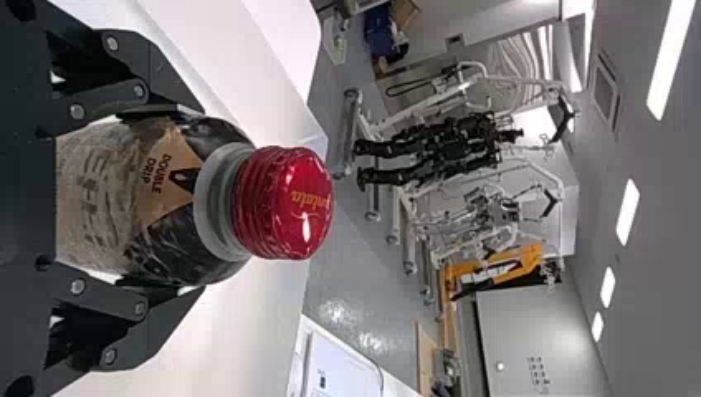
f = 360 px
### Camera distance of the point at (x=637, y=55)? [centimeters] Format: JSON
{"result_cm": 362.8}

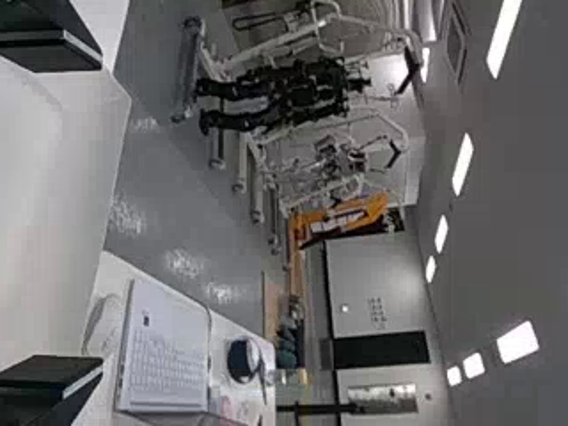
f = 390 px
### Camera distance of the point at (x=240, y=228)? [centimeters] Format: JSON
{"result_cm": 375.8}

